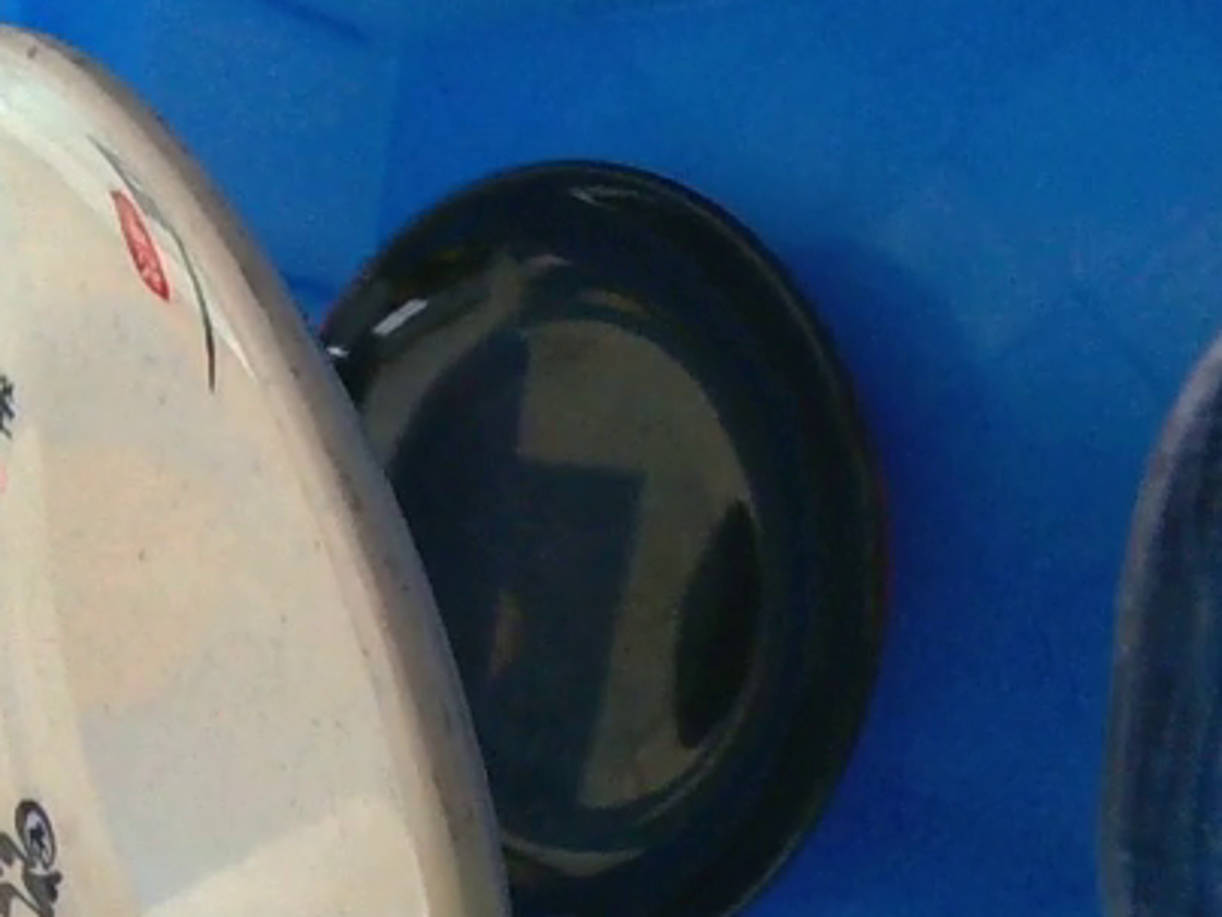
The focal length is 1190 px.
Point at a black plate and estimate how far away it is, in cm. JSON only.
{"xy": [600, 397], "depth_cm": 21.8}
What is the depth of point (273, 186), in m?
0.26
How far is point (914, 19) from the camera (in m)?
0.19
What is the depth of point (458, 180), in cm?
26.5
